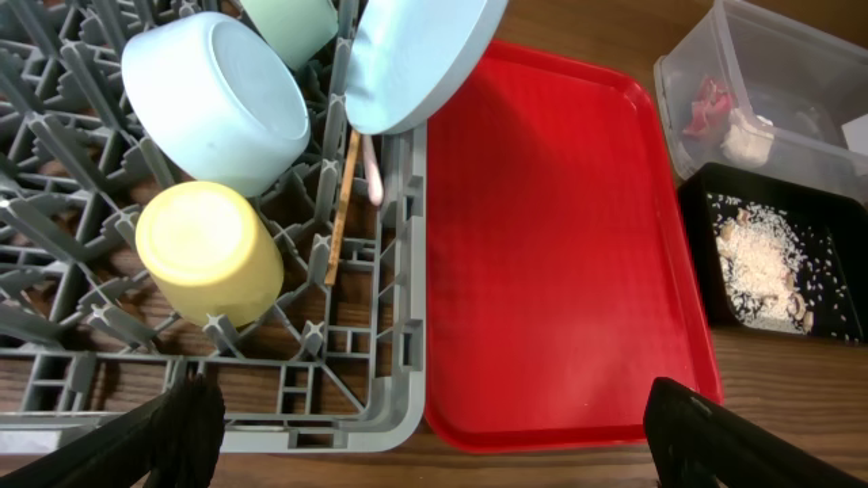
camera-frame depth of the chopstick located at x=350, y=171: About 34.4 cm.
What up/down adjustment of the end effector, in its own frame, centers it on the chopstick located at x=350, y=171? Down 2.7 cm.
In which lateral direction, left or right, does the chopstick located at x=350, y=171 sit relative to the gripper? Left.
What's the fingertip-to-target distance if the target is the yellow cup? About 16.6 cm.
